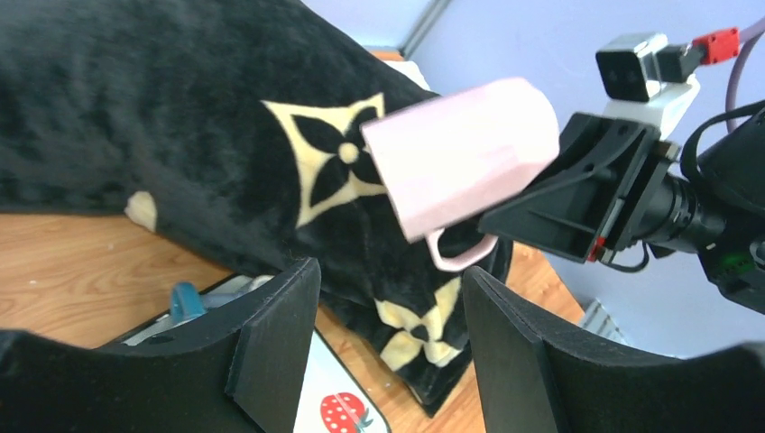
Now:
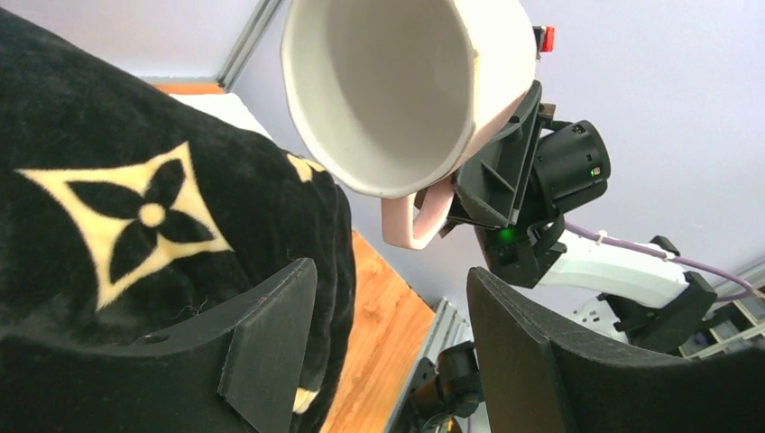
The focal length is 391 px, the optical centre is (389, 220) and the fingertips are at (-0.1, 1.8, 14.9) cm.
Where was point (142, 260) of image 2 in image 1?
[336, 191]
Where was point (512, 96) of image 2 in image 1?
out of view
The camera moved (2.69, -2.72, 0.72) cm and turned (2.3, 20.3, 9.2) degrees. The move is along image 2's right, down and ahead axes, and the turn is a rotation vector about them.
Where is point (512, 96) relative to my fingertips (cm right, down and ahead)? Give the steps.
Match in image 1: out of view, so can't triangulate
Depth ≈ 14.1 cm
Right of the camera = (x - centre x) * depth / focal length = (512 - 389) * 14.1 / 391 = 4.4 cm
Down from the camera = (y - centre y) * depth / focal length = (96 - 220) * 14.1 / 391 = -4.5 cm
Offset = (right, down, depth) - fingertips = (4.4, -4.5, 14.1) - (-0.1, 1.8, 14.9) = (4.5, -6.3, -0.8) cm
Between the fingers? no
